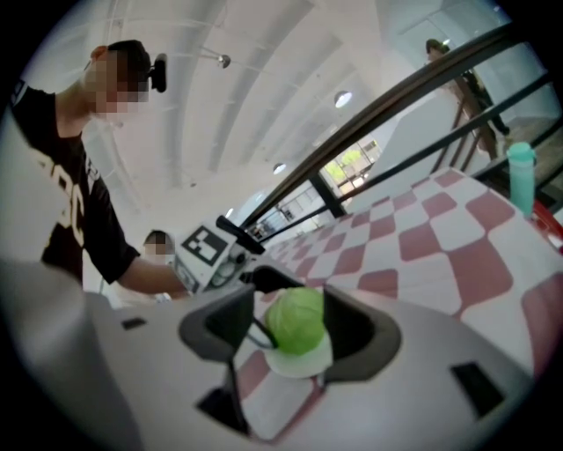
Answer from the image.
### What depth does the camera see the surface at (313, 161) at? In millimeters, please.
approximately 556 mm

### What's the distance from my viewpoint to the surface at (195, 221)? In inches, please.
approximately 182.0 in

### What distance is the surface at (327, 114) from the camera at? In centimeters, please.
approximately 501.7 cm

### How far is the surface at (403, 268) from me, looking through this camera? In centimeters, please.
approximately 16.5 cm

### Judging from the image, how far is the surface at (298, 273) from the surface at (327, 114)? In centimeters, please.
approximately 726.2 cm

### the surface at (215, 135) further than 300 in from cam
no

